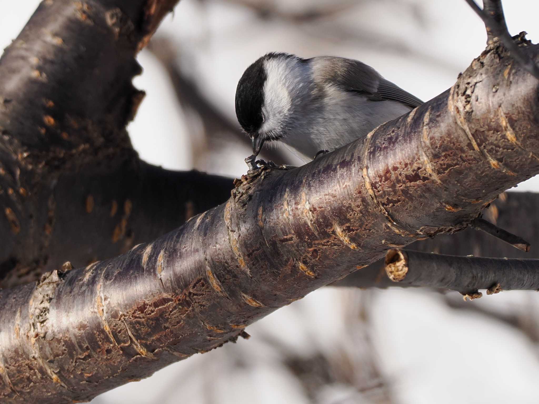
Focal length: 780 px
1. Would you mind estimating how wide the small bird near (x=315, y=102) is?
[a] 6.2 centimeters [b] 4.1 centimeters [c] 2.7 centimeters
b
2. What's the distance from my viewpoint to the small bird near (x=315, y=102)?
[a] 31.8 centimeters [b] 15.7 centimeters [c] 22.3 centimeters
a
